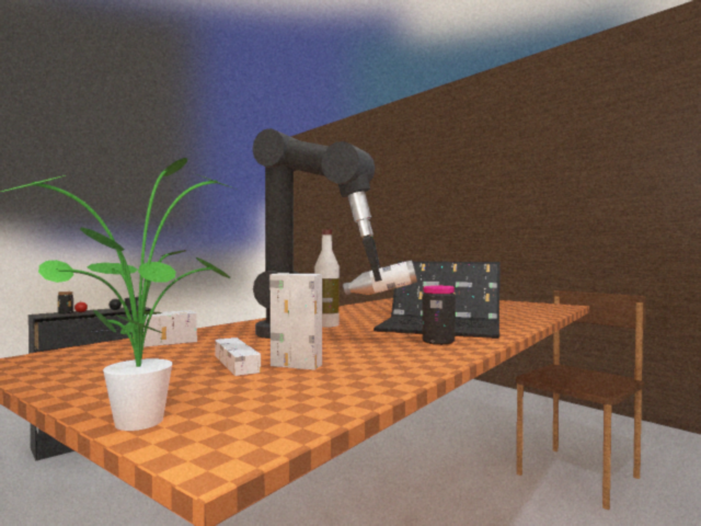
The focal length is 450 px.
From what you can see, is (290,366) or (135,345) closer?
(135,345)

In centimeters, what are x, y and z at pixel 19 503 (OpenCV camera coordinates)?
(-138.8, 100.7, 189.9)

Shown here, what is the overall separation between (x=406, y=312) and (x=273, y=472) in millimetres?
1075

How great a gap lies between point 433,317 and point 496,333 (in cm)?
21.6

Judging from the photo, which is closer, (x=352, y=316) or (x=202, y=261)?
(x=202, y=261)

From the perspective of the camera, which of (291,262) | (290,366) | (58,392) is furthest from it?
(291,262)

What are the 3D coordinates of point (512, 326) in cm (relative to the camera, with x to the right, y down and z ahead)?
(50.6, 19.7, 141.9)

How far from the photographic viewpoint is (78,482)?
6.790 feet

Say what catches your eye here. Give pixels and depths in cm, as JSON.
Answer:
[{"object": "bottle", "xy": [329, 281], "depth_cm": 139.6}, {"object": "jar", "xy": [438, 315], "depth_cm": 112.4}, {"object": "box", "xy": [172, 328], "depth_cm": 113.6}]

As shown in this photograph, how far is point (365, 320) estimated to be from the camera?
1530 millimetres

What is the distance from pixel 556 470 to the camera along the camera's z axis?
86.03 inches

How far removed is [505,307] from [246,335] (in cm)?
113.1

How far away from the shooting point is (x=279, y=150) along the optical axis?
1192mm

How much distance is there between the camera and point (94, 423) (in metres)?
0.614

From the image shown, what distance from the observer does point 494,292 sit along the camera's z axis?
1.481 meters

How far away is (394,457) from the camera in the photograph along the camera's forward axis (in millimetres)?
2324

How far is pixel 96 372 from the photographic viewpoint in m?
0.876

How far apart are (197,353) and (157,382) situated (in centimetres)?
45.2
